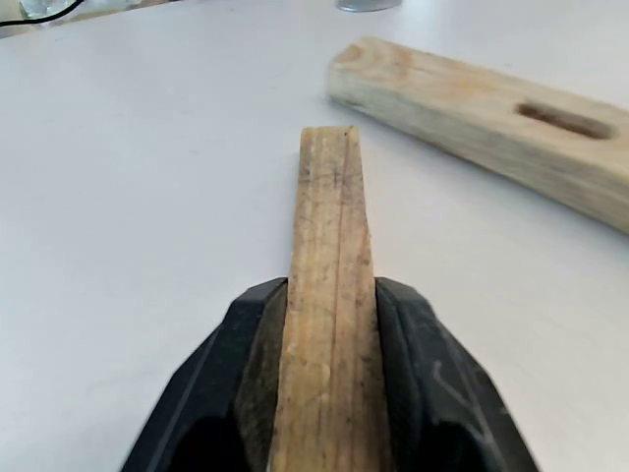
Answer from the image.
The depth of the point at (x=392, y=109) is 156 millimeters.
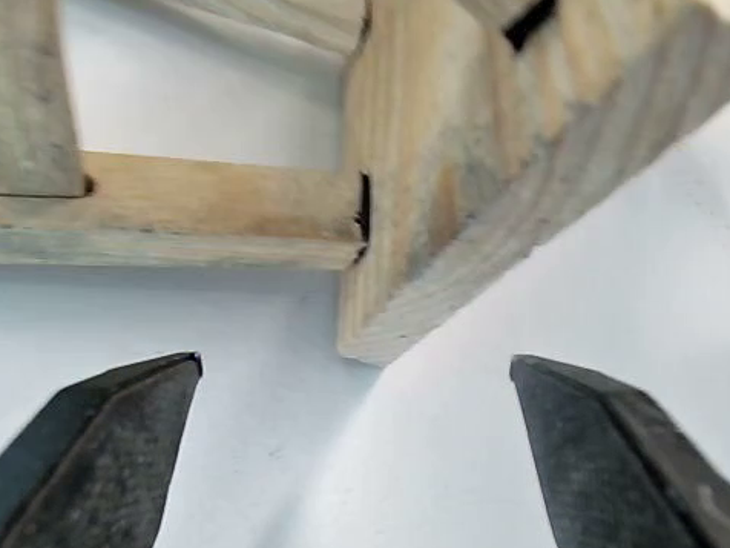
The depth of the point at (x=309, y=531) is 132 millimeters.
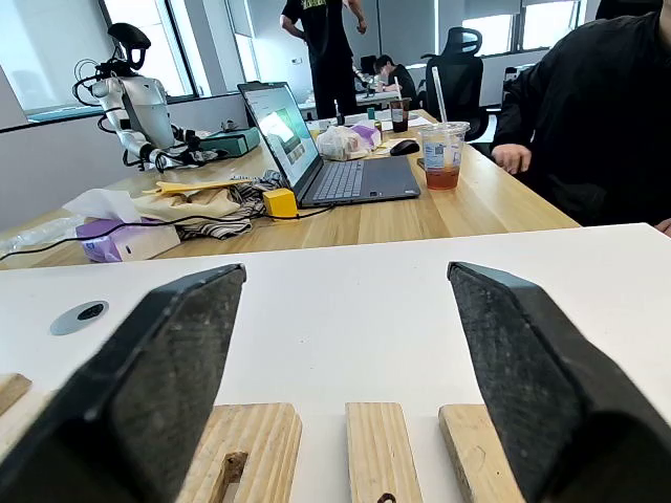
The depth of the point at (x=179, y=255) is 528 millimeters.
